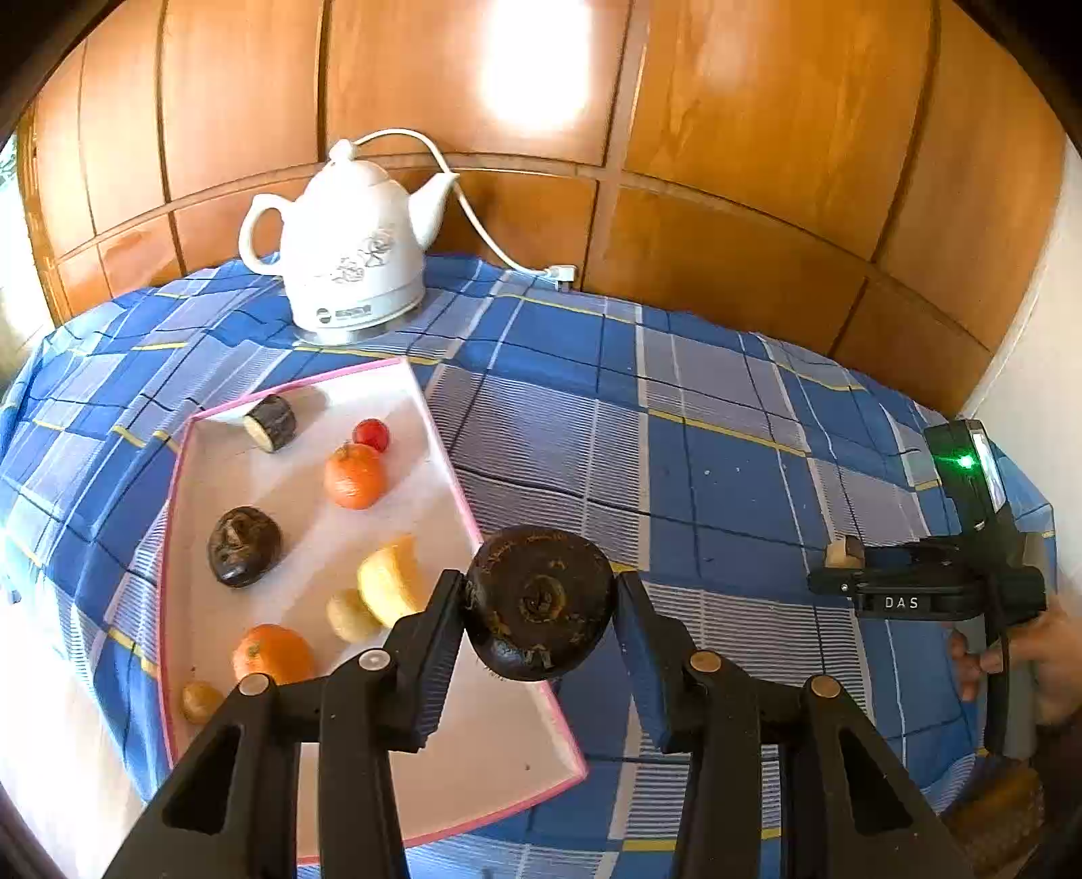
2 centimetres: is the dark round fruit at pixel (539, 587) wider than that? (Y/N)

Y

